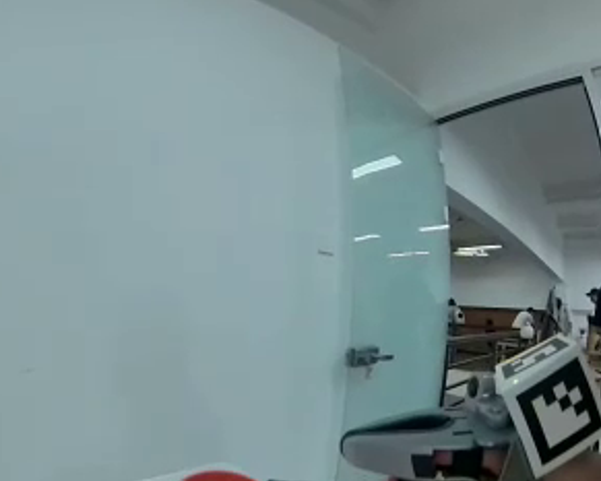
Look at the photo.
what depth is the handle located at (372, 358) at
It's roughly 126.0 cm from the lens.

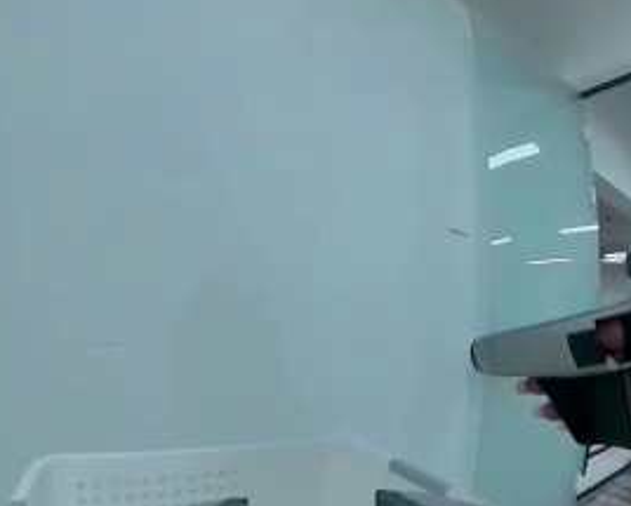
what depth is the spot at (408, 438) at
It's roughly 102.1 cm from the lens.

